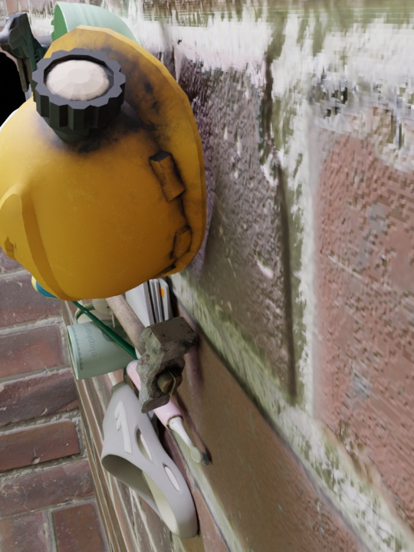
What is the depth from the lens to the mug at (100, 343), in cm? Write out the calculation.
Edges: (78, 303), (78, 379)
Actual size across the view ~ 11.5 cm
Apparent size = 379 - 303 = 76 px
Focal length ~ 700 px
Depth = focal length * actual size / apparent size = 700 * 11.5 / 76 = 105.9 cm
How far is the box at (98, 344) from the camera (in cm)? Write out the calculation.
Edges: (75, 313), (131, 361)
Actual size across the view ~ 12.9 cm
Apparent size = sqrt((131 - 75)**2 + (361 - 313)**2) = 74 px
Depth = focal length * actual size / apparent size = 700 * 12.9 / 74 = 122.0 cm
